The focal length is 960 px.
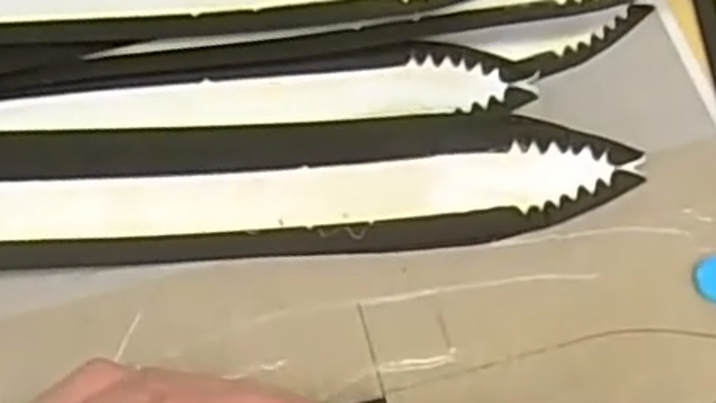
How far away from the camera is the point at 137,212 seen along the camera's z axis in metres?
0.303

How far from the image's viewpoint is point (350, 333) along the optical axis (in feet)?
0.992

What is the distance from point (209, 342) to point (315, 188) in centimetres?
5.9

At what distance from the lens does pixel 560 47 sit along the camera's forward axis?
0.339 m

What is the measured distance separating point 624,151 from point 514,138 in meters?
0.037

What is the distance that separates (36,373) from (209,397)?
0.075m

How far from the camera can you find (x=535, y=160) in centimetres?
31.3

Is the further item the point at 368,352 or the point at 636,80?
the point at 636,80

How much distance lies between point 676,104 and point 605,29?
0.037 m

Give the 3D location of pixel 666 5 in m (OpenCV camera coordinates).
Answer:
(0.115, -0.073, 0.351)

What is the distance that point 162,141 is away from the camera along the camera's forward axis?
313mm

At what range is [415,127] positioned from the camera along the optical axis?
31.9 cm

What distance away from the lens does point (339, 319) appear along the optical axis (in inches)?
11.97

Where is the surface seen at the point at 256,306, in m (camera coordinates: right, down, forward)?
(-0.032, 0.033, 0.304)

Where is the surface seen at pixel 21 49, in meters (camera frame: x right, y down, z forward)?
(-0.111, -0.050, 0.315)

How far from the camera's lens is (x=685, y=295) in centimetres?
30.9

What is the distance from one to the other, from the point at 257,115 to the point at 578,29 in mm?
120

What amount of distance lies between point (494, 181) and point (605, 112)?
0.176 feet

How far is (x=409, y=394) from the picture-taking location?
29.5cm

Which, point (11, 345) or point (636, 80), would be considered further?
point (636, 80)
